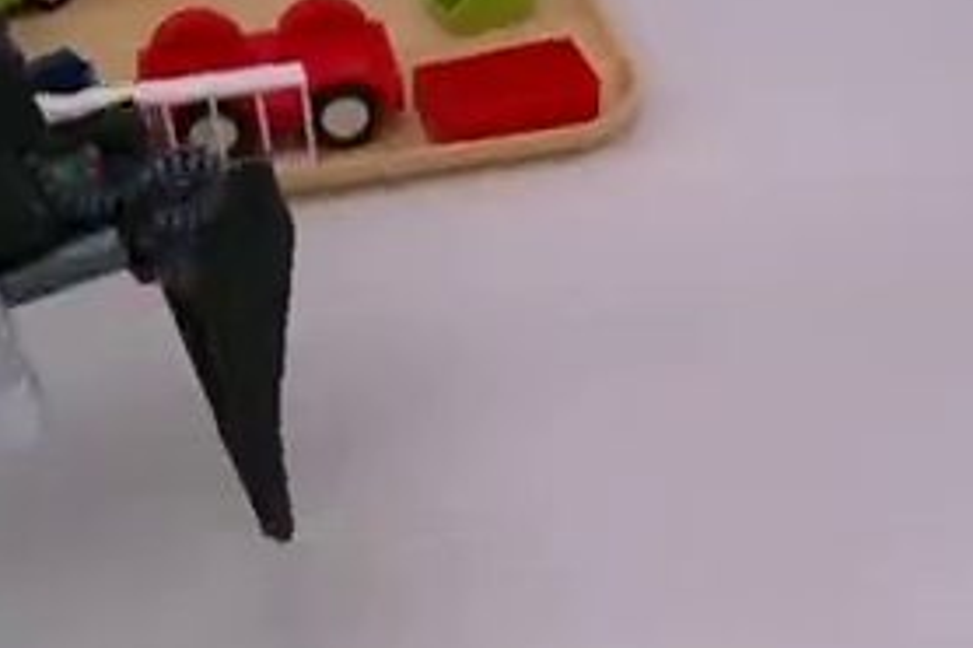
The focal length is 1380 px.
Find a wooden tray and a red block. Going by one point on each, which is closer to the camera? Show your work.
Wooden tray: pixel (113, 15), depth ≈ 56.9 cm
Red block: pixel (540, 85), depth ≈ 50.9 cm
Comparison: 50.9 < 56.9
Answer: red block
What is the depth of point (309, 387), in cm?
44.0
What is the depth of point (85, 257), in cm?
24.0
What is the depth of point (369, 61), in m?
0.503
